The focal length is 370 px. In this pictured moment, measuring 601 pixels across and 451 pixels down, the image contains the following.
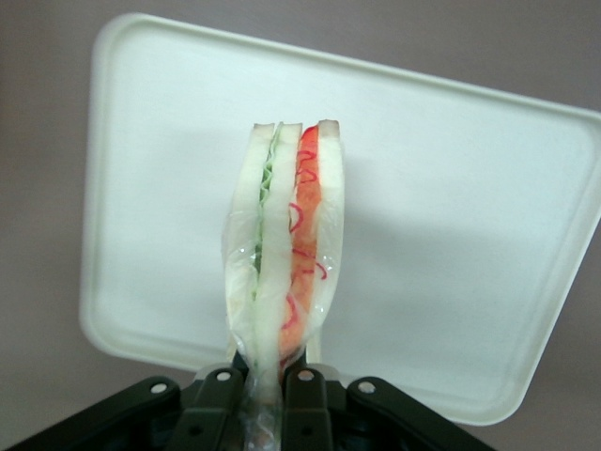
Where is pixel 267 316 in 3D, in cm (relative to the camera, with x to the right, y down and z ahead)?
(-1.3, 3.0, 12.8)

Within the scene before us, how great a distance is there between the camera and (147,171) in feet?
0.923

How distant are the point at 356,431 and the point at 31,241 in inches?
12.34

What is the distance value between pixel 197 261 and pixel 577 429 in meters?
0.368

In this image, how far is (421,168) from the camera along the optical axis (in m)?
0.275

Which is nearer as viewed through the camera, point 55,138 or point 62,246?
point 55,138

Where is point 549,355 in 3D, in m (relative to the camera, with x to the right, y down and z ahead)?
(0.211, 0.107, 0.310)

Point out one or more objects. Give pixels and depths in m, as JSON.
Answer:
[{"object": "sandwich", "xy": [283, 255], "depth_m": 0.133}, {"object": "tray", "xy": [451, 188], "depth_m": 0.278}]

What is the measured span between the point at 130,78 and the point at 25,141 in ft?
0.324

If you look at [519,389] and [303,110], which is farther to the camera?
[519,389]

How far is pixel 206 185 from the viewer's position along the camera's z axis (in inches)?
11.13

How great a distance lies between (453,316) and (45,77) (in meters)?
0.368

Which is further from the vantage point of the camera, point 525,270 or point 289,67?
point 525,270

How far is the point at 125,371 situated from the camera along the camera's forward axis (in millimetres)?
328

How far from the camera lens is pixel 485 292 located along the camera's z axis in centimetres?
29.8

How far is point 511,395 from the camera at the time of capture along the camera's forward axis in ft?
1.053

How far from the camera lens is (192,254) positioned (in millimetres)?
297

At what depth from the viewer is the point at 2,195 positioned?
291mm
